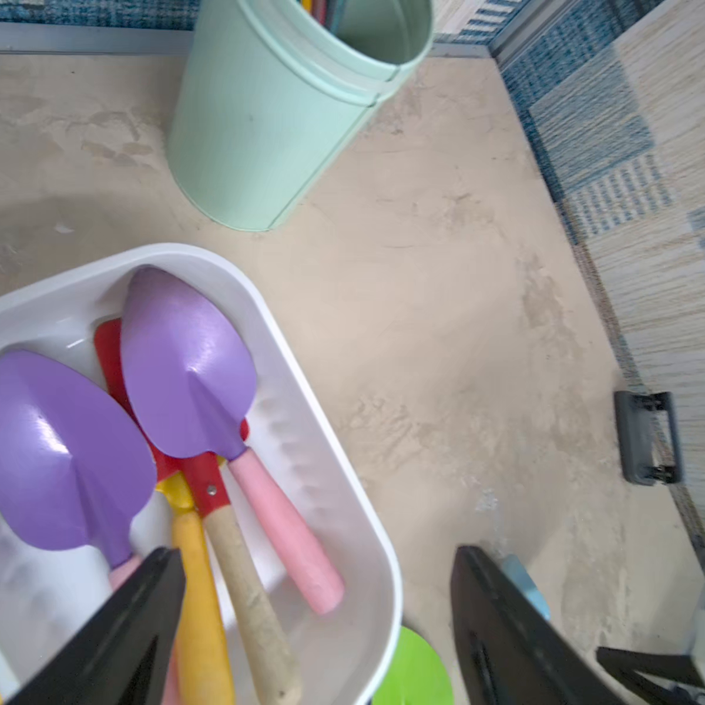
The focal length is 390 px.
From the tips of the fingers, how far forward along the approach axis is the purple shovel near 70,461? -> Looks like 9.1 centimetres.
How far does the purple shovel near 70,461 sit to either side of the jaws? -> Should be 12.6 centimetres to the left.
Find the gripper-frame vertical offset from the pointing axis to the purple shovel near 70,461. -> Move the gripper 5.3 centimetres down.
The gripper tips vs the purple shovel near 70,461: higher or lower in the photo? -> In the photo, the gripper tips appear lower than the purple shovel near 70,461.
